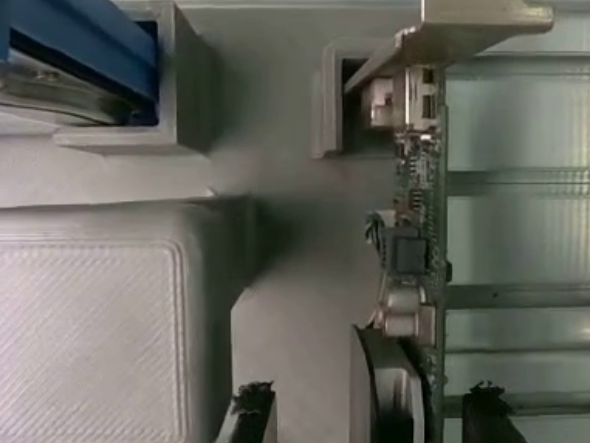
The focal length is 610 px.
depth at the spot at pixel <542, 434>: 21 cm
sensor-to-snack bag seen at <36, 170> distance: no snack bag in this image
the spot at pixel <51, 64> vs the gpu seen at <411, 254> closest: the spot at pixel <51, 64>
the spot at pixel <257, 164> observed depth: 21 cm
